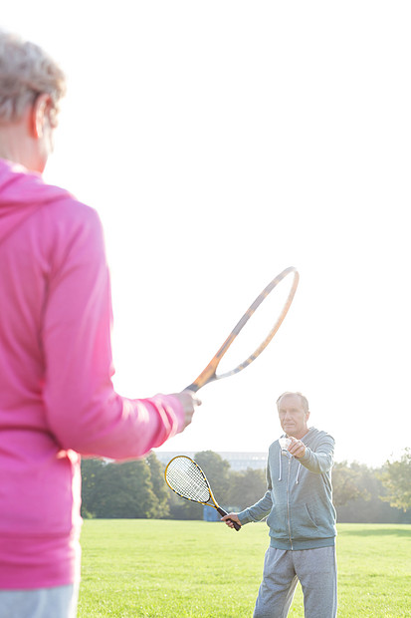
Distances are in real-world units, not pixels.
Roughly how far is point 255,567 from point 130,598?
295 inches

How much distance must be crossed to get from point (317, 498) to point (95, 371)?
15.8ft

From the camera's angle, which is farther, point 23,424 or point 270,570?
point 270,570

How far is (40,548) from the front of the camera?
1.51 meters

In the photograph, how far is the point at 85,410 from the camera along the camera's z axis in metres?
1.53

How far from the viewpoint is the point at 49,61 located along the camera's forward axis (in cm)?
165

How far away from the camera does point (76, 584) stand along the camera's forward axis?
5.30 feet

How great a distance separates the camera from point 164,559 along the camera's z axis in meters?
21.5

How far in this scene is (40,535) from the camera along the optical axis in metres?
1.50

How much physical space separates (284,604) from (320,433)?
1388 millimetres

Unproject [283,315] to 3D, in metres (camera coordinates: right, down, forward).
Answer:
(0.34, 0.03, 3.29)

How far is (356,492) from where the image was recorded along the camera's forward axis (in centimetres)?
6775

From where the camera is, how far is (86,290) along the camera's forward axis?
1528mm

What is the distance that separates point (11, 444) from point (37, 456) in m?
0.06

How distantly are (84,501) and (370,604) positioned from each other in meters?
55.6

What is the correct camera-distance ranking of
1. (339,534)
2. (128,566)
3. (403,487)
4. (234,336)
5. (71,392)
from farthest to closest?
(403,487), (339,534), (128,566), (234,336), (71,392)

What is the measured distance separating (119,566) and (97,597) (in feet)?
22.9

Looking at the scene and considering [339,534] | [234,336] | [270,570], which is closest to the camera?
[234,336]

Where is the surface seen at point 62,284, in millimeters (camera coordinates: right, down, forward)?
(-292, -50, 1523)

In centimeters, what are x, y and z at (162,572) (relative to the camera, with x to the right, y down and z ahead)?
(-99, 610, 1734)

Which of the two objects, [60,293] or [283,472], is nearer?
[60,293]

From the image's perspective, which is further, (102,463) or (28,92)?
(102,463)

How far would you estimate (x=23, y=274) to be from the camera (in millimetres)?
1530
